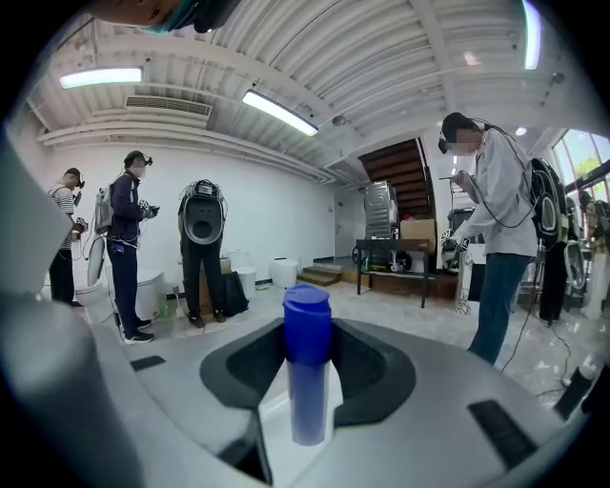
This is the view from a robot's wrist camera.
In the comparison between the spot at pixel x=412, y=223 and the spot at pixel x=385, y=235, the closer to the camera is the spot at pixel x=412, y=223.
The spot at pixel x=296, y=188 sits 11.2 feet from the camera.
Seen from the camera, the spot at pixel x=236, y=243 lies at a depth of 8.2 feet.
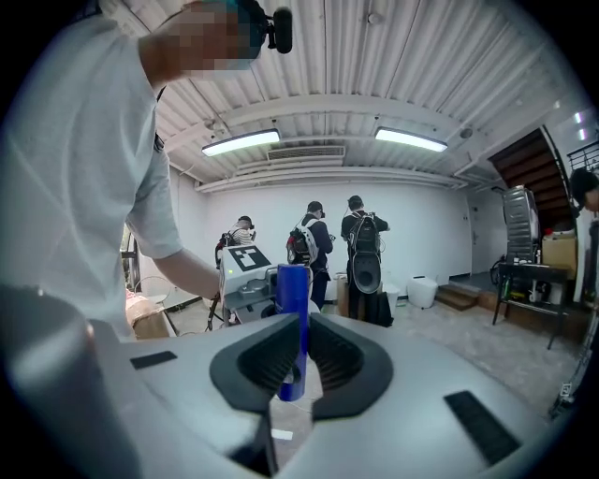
In the comparison between the bottle at x=292, y=291 and the spot at pixel x=423, y=276, the closer to the camera is the bottle at x=292, y=291.
The spot at pixel x=385, y=156 sits 7.6 feet from the camera.
Seen from the camera, the spot at pixel x=210, y=195 lies at a depth of 10.2 feet.
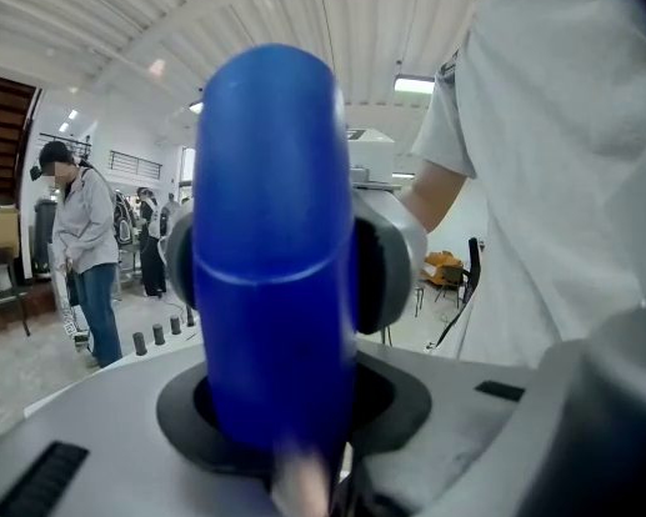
In the comparison between the spot at pixel x=158, y=307 and the spot at pixel x=126, y=339, the closer to the camera is the spot at pixel x=126, y=339.
The spot at pixel x=153, y=249 sits 6.4 feet from the camera.
Seen from the camera, the spot at pixel x=454, y=276 lies at a depth of 10.6 feet.
